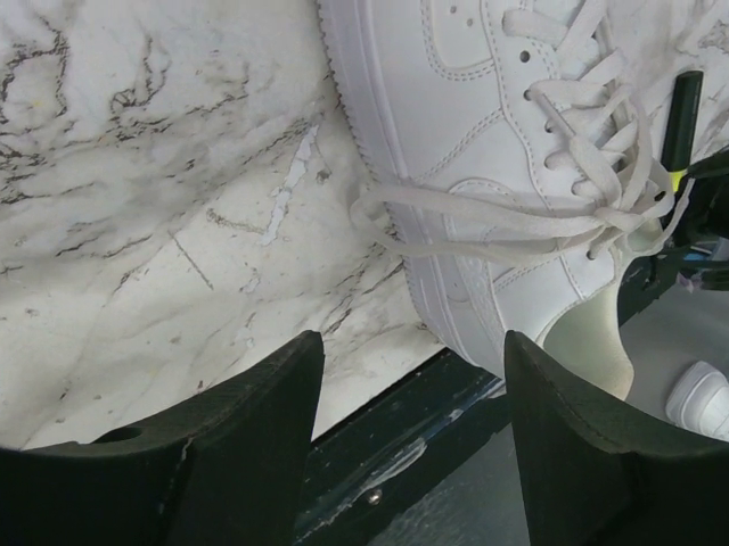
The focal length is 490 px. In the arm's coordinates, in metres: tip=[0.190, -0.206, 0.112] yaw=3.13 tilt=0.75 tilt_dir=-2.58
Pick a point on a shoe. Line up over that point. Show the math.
Shoe: pixel (497, 116)
Going straight down, the gripper lands at: (278, 235)
Error right in the picture ≈ 0.062 m
Error up in the picture ≈ 0.054 m
Picture right, in the arm's axes = (cos(yaw), sin(yaw)) = (cos(3.13), sin(3.13)) = (-1.000, 0.012)
Picture up, in the arm's axes = (-sin(yaw), cos(yaw)) = (-0.012, -1.000)
Move = error right · picture right + error up · picture up = 0.062 · (-1.000, 0.012) + 0.054 · (-0.012, -1.000) = (-0.063, -0.053) m
Goal = tip + move = (0.190, -0.206) + (-0.063, -0.053) = (0.127, -0.259) m
Length of the move = √((-0.063)² + (-0.053)²) = 0.082 m
Already lined up (within 0.02 m)? 0.082 ≥ 0.02, so no
